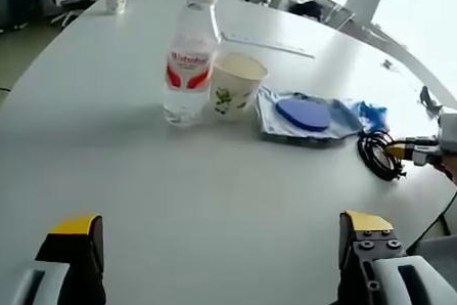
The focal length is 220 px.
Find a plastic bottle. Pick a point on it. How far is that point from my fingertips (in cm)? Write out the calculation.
Where the fingertips would meet: pixel (209, 209), depth ≈ 12.4 cm
Plastic bottle: pixel (194, 46), depth ≈ 20.5 cm
Ahead = object depth - fingertip depth = 20.5 - 12.4 = 8.1 cm
Right of the fingertips ≈ -1.6 cm
Down from the fingertips ≈ -12.9 cm
Total distance = sqrt(ahead^2 + right^2 + down^2) = sqrt(8.1^2 + (-1.6)^2 + (-12.9)^2) = 15.3 cm
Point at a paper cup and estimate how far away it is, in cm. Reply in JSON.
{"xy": [237, 77], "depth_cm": 24.6}
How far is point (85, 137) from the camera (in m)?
0.237
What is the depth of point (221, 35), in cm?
54.7
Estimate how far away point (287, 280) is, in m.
0.164
